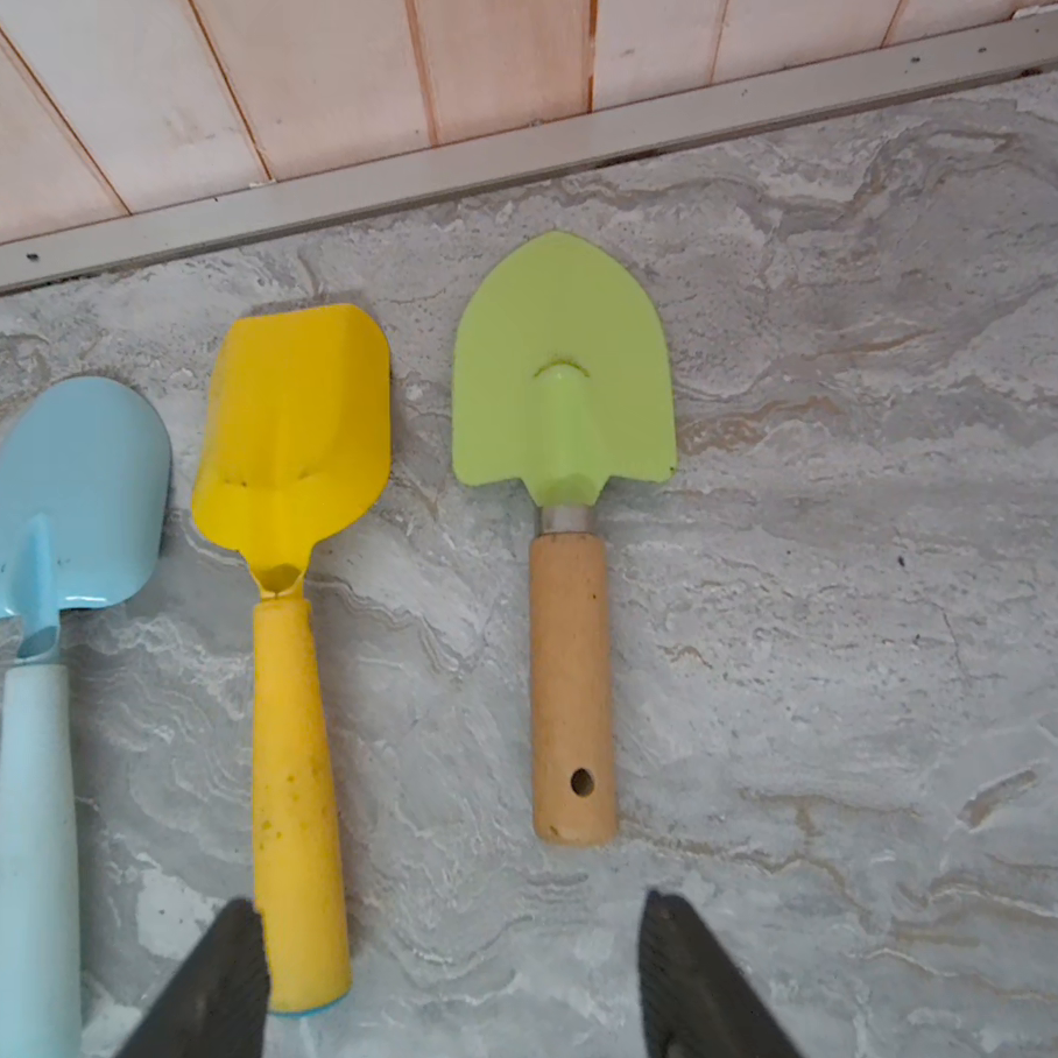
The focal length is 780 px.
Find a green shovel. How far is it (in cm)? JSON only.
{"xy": [564, 417], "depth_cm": 24.7}
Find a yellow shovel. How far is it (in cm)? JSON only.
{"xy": [293, 471], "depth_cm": 23.7}
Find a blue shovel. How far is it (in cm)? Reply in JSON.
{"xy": [68, 524], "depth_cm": 25.1}
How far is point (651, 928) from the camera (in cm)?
8.8
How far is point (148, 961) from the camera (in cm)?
23.1
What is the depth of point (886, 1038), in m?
0.203
